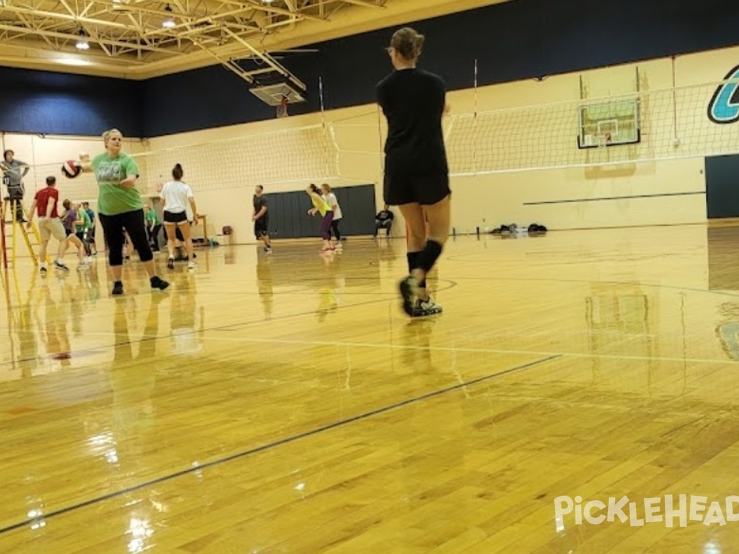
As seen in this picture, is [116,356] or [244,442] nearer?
[244,442]

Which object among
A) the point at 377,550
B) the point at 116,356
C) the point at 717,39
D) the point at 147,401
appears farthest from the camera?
the point at 717,39

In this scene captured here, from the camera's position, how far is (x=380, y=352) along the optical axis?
3.67m

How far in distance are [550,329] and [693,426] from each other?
1.87 metres

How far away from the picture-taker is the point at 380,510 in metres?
1.72

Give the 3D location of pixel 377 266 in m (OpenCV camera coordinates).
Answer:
(0.10, -0.12, 10.10)

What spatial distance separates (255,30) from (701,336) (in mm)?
21373

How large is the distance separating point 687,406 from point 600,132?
703 inches

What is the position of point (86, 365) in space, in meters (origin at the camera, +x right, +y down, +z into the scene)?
(-1.28, 0.40, 3.78)

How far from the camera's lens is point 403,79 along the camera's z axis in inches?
188

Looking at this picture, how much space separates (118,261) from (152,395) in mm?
5287

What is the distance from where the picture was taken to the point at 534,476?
187cm

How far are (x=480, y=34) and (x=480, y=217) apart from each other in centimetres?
466

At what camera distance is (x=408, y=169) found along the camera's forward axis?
15.5 feet

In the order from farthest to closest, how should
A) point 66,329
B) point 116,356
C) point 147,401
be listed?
point 66,329 → point 116,356 → point 147,401

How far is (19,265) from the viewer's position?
58.3 ft

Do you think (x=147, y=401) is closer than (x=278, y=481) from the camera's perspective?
No

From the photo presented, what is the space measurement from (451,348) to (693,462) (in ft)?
5.98

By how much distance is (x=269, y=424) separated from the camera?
8.22 ft

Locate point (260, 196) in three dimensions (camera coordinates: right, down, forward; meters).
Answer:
(-2.52, -1.86, 19.06)

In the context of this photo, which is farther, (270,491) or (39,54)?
(39,54)

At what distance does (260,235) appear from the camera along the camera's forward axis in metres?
18.5

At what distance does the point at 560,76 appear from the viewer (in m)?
19.9
